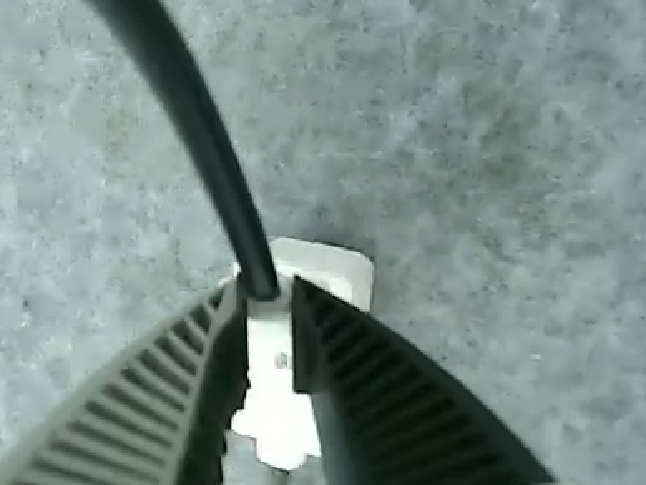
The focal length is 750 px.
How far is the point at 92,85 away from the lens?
0.21 meters

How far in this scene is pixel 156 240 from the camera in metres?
0.21

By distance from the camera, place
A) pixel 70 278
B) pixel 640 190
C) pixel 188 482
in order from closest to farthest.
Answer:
1. pixel 188 482
2. pixel 640 190
3. pixel 70 278

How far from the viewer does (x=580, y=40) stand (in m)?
0.16

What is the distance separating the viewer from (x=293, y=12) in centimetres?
18.6

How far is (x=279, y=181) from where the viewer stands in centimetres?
19.5

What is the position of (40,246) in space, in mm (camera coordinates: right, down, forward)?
(-84, 1, 226)

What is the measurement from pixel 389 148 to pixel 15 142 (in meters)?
0.12

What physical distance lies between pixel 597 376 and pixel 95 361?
140mm

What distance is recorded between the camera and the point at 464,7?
170mm

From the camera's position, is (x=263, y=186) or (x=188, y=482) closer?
(x=188, y=482)

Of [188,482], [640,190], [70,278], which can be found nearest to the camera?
[188,482]

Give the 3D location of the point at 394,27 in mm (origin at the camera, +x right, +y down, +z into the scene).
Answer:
(17, -52, 177)

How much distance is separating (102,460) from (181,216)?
0.12 m

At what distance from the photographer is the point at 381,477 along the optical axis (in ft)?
0.29

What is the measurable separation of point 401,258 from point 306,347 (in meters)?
0.07

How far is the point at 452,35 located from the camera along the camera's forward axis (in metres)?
0.17

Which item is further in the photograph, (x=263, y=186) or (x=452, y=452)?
(x=263, y=186)

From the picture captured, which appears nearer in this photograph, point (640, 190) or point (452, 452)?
point (452, 452)

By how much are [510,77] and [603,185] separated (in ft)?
0.10

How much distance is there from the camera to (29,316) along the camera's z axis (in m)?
0.23

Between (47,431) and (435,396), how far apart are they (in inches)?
1.93

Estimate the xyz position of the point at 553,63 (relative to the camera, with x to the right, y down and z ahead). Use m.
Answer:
(0.052, -0.040, 0.166)
